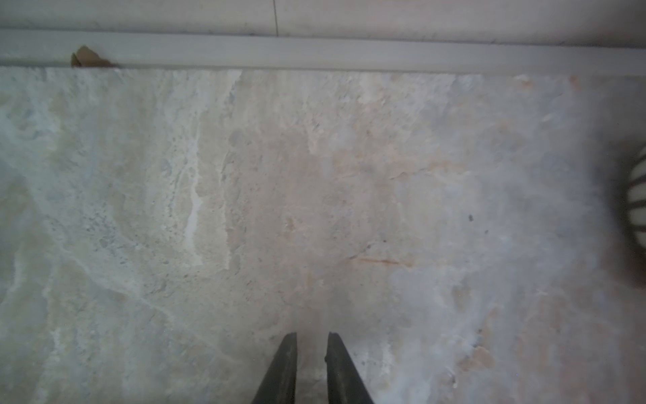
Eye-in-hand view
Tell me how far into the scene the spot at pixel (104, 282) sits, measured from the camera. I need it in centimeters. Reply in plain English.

The spot at pixel (104, 282) has a depth from the camera of 10.4 centimeters.

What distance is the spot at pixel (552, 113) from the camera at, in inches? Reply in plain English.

The spot at pixel (552, 113) appears at a camera distance of 4.9 inches.

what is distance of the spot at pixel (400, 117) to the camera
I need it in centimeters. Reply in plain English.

The spot at pixel (400, 117) has a depth from the camera of 12.0 centimeters.

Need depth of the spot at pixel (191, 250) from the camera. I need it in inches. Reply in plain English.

The spot at pixel (191, 250) appears at a camera distance of 4.2 inches.

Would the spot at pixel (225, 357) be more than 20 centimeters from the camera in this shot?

No.

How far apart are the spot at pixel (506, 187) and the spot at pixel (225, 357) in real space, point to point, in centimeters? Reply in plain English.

Straight-line distance, the spot at pixel (506, 187) to the spot at pixel (225, 357): 16.0 centimeters.

